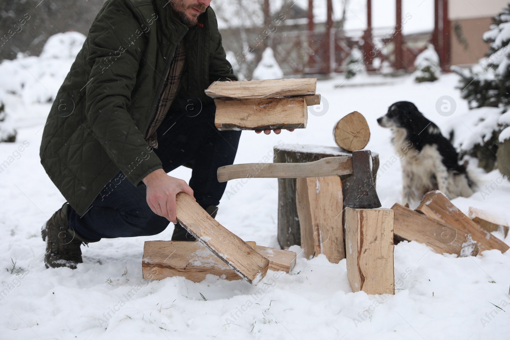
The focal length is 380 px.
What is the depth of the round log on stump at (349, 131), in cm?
236.9
